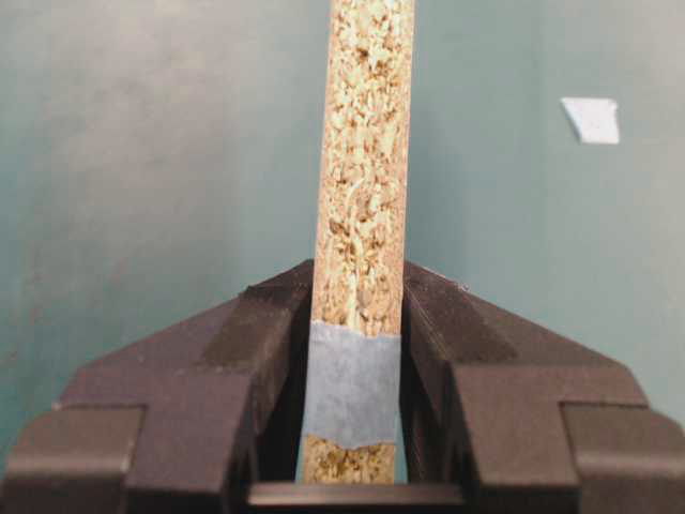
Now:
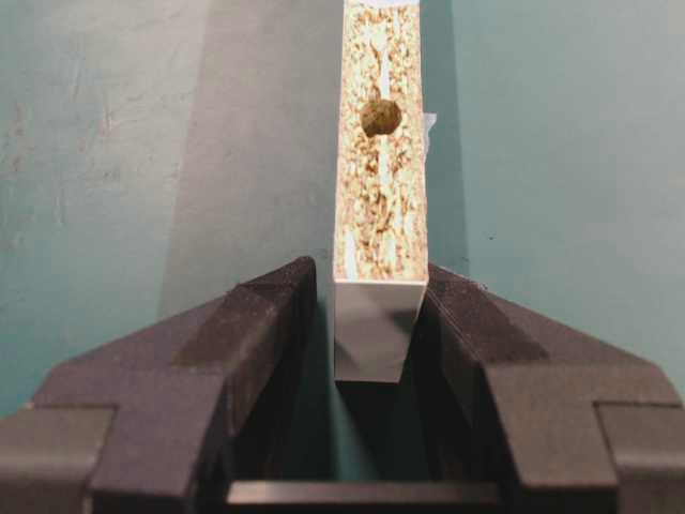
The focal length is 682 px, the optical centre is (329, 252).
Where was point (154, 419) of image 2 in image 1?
on the gripper
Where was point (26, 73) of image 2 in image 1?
[54, 234]
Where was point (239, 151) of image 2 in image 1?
hidden
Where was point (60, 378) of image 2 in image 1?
on the gripper
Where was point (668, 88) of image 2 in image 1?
[612, 291]
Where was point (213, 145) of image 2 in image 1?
hidden
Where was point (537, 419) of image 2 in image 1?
on the gripper
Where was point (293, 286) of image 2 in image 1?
on the gripper
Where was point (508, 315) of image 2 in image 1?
on the gripper
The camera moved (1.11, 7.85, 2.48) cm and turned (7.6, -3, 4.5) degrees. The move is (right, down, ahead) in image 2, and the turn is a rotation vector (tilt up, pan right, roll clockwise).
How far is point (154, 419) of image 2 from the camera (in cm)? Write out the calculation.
In image 1: it moves with the camera, so can't triangulate
Depth by eye ≈ 7.2 cm
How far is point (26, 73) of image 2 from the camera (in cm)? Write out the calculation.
In image 1: (54, 234)
Lens distortion: small
Corrected for the turn = (54, 234) rotated by (-7.6, 3, -4.5) degrees = (96, 344)
Parallax in y = 344 - 73 = 271 px
Pixels from centre = 344 - 252 = 92 px
Depth = (focal length · move down - pixels from centre · move ahead) / parallax = (682 · 7.85 - 92 · 2.48) / 271 = (5353.7 - 228.16) / 271 = 5125.54 / 271 = 18.9 cm
